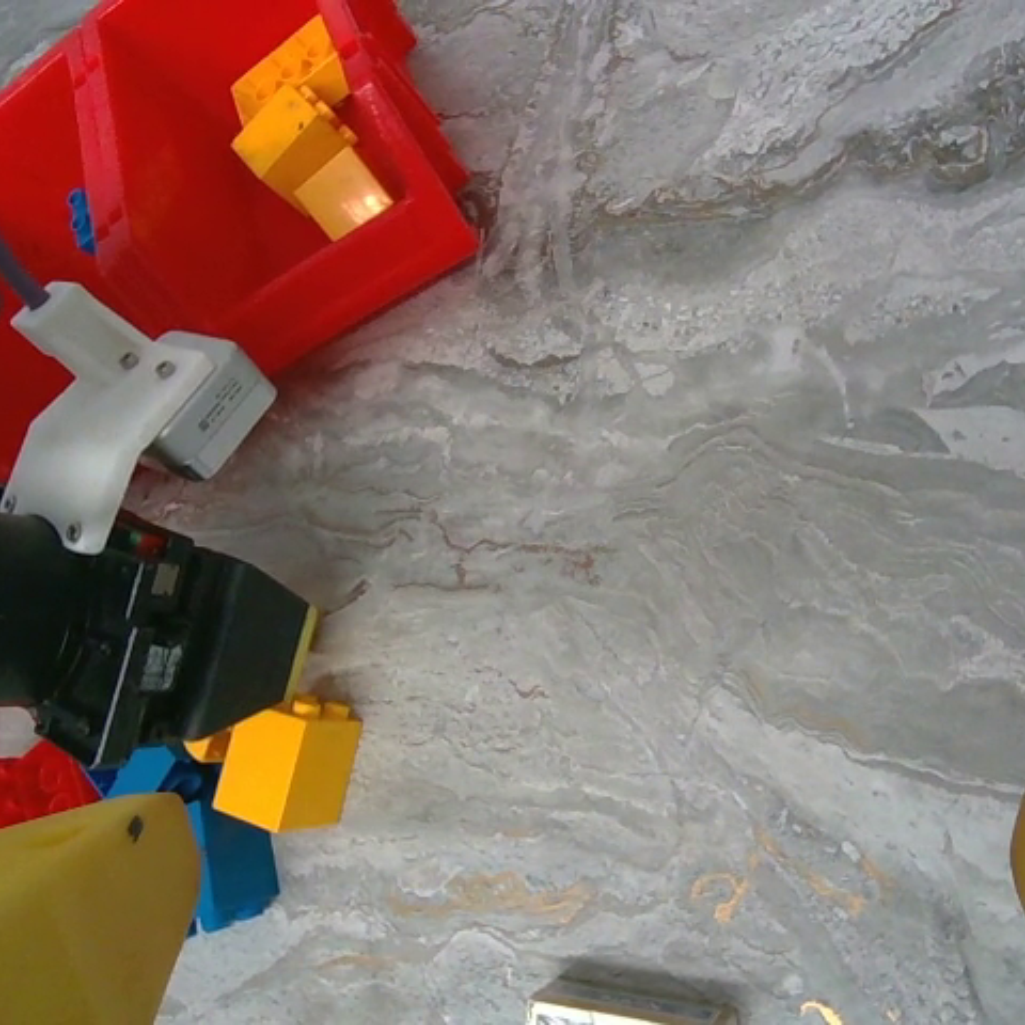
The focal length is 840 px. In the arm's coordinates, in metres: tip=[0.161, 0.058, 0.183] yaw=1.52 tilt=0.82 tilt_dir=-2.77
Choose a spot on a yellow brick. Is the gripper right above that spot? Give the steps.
Yellow brick: at (287, 763)
Going straight down, the gripper lands at: (837, 783)
Gap right in the image ~ -0.179 m
Gap up in the image ~ 0.008 m
Image right, in the arm's axes = (cos(yaw), sin(yaw)) = (cos(1.52), sin(1.52)) = (0.051, 0.999)
Image up, in the arm's axes = (-sin(yaw), cos(yaw)) = (-0.999, 0.051)
Move = gap right * image right + gap up * image up = -0.179 * (0.051, 0.999) + 0.008 * (-0.999, 0.051) = (-0.017, -0.178) m
Target = tip + move = (0.161, 0.058) + (-0.017, -0.178) = (0.144, -0.120) m
Distance to move = sqrt((-0.017)**2 + (-0.178)**2) = 0.179 m
Lined up (within 0.02 m)? 0.179 >= 0.02, so no
